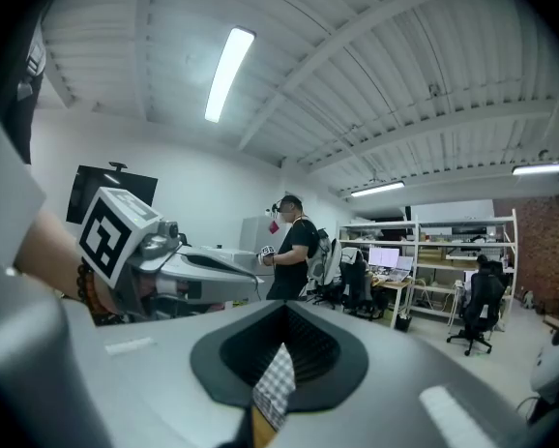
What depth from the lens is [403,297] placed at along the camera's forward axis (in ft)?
6.064

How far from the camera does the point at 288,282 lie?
1225 millimetres

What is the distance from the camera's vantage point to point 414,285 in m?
1.725

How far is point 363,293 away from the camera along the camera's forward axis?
1567 mm

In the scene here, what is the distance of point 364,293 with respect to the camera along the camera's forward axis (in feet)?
5.138

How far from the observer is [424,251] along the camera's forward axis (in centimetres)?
182.4

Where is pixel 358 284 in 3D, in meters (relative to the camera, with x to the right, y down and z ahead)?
(1.014, 0.789, 1.633)

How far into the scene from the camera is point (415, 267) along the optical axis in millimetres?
1831

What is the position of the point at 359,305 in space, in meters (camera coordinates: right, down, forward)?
(1.018, 1.048, 1.555)

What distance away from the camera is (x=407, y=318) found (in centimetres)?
122.7

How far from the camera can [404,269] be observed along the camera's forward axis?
1.721 meters

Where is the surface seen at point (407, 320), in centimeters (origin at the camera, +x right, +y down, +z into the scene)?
(159.8, 121.8, 121.4)

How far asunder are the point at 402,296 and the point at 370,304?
103.4 cm
